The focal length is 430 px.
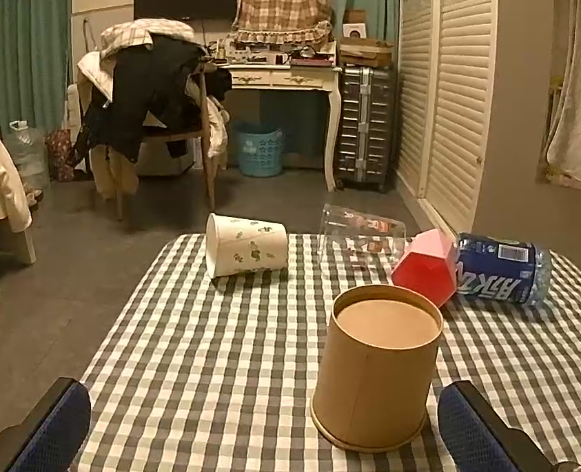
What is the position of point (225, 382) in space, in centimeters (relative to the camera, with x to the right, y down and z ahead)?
(-5.0, 11.5, 31.8)

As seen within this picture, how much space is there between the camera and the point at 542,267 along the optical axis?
0.396 metres

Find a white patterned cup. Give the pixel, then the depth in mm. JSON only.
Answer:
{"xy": [247, 246], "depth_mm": 448}

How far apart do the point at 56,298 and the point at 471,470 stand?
1489mm

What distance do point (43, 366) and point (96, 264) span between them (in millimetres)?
607

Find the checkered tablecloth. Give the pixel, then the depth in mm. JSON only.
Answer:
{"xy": [245, 411], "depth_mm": 291}

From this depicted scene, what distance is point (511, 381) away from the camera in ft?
1.039

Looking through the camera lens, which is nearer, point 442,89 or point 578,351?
point 578,351

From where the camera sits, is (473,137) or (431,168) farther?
(431,168)

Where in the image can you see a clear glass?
(358,228)

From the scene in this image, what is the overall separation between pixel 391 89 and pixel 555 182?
3.999ft

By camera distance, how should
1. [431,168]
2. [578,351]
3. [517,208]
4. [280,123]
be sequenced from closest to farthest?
[578,351], [517,208], [431,168], [280,123]

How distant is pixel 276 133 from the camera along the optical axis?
253.4 cm

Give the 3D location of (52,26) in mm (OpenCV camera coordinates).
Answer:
(-1744, -1613, 2545)

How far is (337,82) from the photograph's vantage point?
2193 millimetres

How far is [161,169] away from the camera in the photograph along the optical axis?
2.415m

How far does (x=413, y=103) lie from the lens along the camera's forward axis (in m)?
2.158

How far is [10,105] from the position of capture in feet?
9.157

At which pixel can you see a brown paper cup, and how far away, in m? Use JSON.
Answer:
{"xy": [377, 368], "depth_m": 0.236}

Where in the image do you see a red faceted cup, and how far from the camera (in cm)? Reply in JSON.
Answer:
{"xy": [424, 266], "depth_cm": 40.6}

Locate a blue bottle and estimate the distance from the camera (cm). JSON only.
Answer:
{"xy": [502, 268], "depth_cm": 40.9}

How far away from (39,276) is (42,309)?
9.92 inches

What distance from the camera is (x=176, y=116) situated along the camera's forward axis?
1.523 meters
